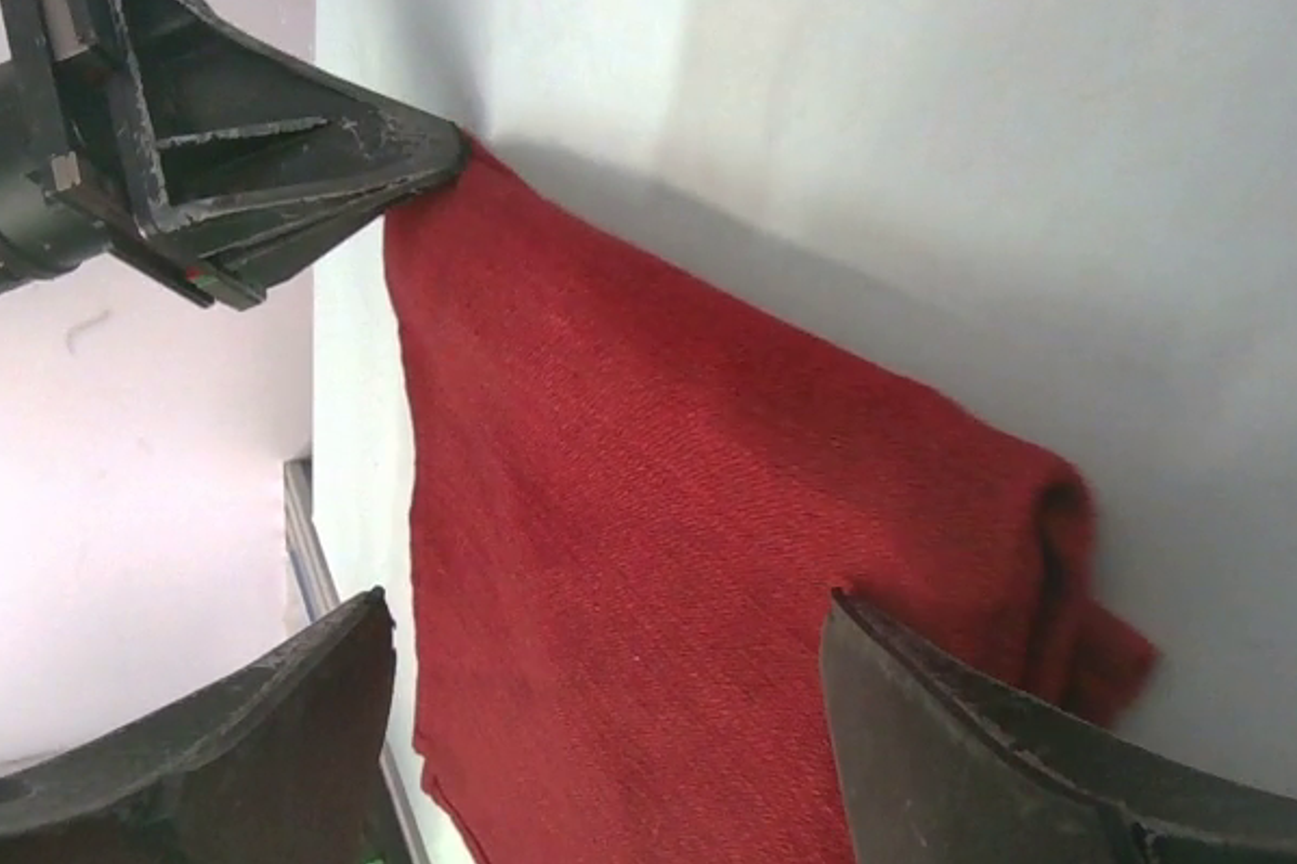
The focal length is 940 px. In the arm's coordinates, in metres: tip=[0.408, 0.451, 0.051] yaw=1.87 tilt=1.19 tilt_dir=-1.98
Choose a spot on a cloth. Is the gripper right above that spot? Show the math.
Cloth: pixel (683, 468)
Going straight down, the gripper lands at: (755, 579)
Error right in the picture ≈ -0.020 m
Error up in the picture ≈ 0.017 m
Picture right, in the arm's axes = (cos(yaw), sin(yaw)) = (cos(1.87), sin(1.87)) = (-0.295, 0.956)
Picture up, in the arm's axes = (-sin(yaw), cos(yaw)) = (-0.956, -0.295)
Move = error right · picture right + error up · picture up = -0.020 · (-0.295, 0.956) + 0.017 · (-0.956, -0.295) = (-0.010, -0.024) m
Target = tip + move = (0.408, 0.451) + (-0.010, -0.024) = (0.398, 0.427) m
Distance to move = √((-0.010)² + (-0.024)²) = 0.026 m
Lined up (within 0.02 m)? 0.026 ≥ 0.02, so no
